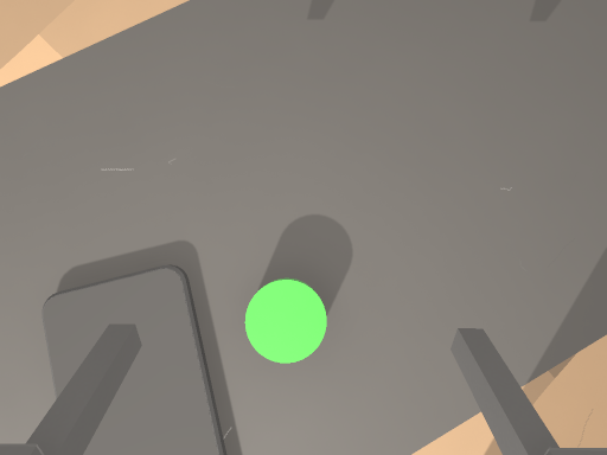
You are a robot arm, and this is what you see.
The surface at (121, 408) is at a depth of six inches.
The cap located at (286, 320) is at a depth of six inches.
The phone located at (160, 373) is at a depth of seven inches.
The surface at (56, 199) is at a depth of seven inches.
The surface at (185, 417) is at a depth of six inches.
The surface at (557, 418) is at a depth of seven inches.
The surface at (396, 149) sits eight inches from the camera.
